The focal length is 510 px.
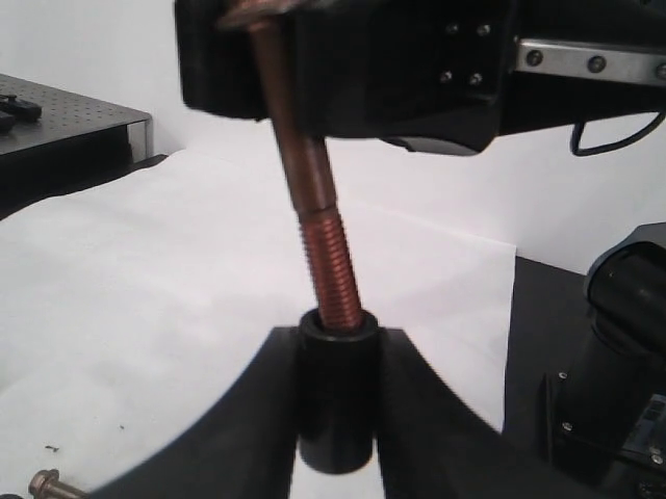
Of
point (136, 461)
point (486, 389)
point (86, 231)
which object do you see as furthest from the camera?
point (86, 231)

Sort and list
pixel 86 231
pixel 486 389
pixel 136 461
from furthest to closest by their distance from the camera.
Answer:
pixel 86 231, pixel 486 389, pixel 136 461

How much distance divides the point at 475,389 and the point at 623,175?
0.364 metres

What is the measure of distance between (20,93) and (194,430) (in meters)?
0.950

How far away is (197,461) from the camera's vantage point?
0.218ft

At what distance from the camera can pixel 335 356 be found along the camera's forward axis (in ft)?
0.340

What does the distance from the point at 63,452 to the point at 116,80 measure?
650 mm

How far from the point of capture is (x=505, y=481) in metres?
0.062

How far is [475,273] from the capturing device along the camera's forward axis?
0.660 metres

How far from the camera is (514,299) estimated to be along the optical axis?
0.624 metres

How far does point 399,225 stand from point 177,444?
27.10 inches

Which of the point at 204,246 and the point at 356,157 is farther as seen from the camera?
the point at 356,157

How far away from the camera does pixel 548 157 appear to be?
67.2 cm

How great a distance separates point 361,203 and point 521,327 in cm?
31.3

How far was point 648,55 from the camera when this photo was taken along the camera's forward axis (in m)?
0.128

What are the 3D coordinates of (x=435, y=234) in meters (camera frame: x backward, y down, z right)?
(-0.741, 0.010, 0.147)

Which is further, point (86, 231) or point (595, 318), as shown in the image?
point (86, 231)

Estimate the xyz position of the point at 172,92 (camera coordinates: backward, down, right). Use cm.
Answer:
(-82.6, -21.6, -25.8)

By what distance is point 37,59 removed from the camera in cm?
89.1

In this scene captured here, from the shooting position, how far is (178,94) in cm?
82.2

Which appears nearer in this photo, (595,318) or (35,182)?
(595,318)

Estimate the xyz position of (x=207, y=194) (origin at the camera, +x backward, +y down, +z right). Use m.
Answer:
(-0.740, -0.047, -0.182)

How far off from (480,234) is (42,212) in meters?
0.578
